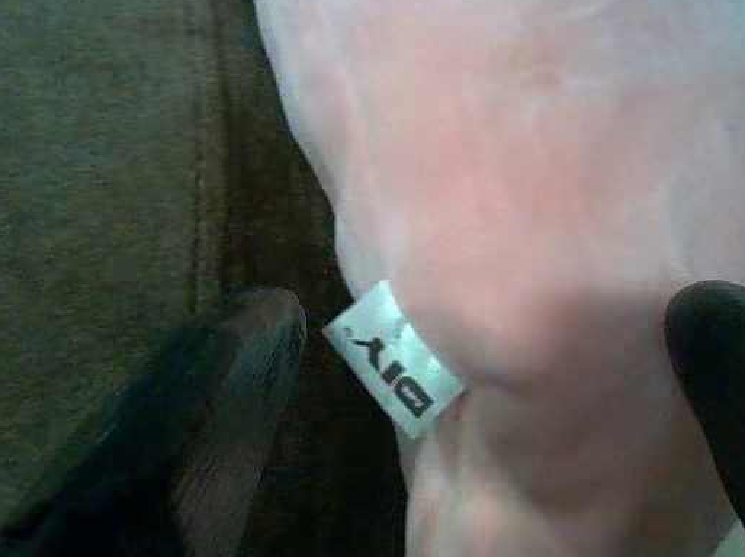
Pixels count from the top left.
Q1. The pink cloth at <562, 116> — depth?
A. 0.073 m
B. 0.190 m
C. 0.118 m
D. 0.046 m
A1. C

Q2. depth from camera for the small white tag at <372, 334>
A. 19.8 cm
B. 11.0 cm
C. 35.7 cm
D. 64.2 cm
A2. B

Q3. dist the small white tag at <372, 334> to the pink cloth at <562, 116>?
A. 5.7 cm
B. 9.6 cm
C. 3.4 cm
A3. A

